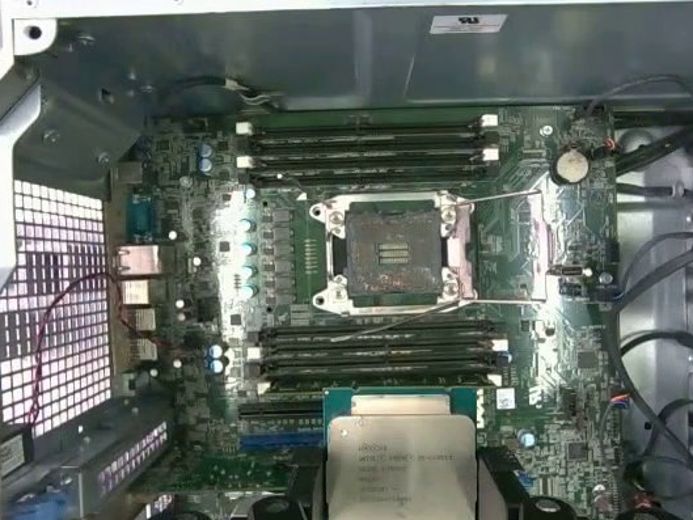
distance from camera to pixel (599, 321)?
~0.324m
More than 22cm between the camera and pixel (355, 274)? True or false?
True
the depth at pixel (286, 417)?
~0.328m
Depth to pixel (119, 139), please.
~0.272m
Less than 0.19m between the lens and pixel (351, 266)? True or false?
False
